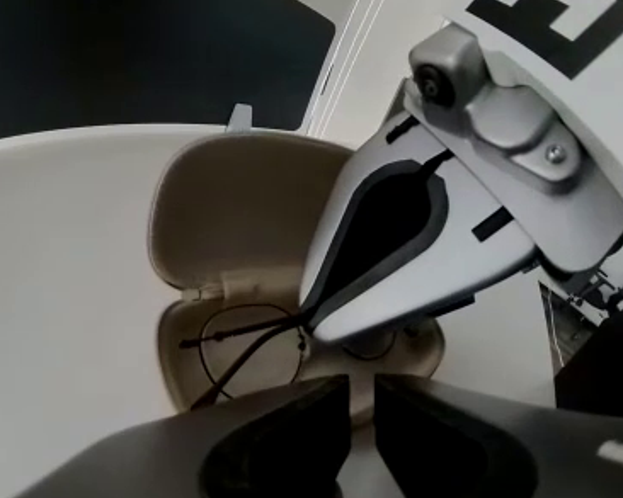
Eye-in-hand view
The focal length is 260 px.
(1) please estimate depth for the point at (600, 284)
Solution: The camera is 163.0 centimeters from the point at (600, 284).
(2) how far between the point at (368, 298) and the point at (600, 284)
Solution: Roughly 330.7 centimeters.
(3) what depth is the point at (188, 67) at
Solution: Close to 32.1 centimeters.
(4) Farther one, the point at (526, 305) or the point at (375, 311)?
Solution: That would be the point at (526, 305).
